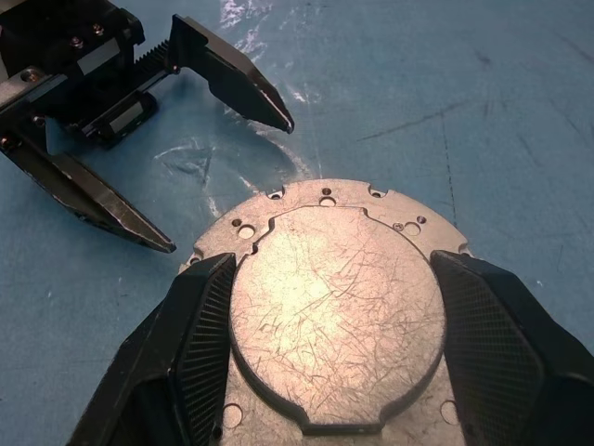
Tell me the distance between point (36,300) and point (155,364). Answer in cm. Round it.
12

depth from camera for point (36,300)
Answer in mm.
146

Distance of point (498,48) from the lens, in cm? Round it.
24

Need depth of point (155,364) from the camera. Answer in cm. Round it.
6

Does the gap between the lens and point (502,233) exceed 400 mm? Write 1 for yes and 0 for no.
0

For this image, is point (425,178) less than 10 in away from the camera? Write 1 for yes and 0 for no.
1

